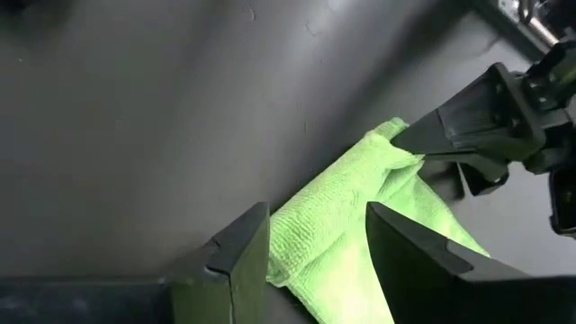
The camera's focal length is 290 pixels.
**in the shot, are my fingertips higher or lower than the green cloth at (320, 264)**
Higher

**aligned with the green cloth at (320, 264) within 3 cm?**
No

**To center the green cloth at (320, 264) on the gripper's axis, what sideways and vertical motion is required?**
Right: 6 mm, down: 53 mm

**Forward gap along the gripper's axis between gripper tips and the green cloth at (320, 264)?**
35 mm

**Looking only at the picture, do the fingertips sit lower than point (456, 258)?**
No

